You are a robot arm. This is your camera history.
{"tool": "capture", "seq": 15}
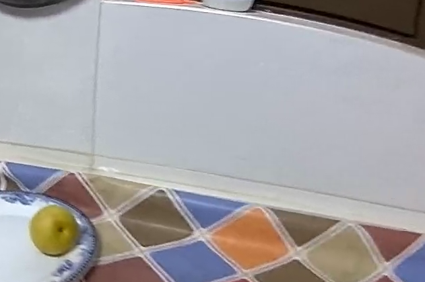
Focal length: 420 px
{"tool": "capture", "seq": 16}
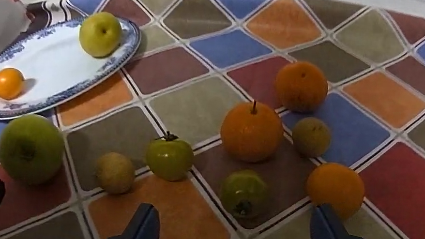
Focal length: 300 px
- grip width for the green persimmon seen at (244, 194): 2.7 cm.
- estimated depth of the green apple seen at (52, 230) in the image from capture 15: 39.1 cm.
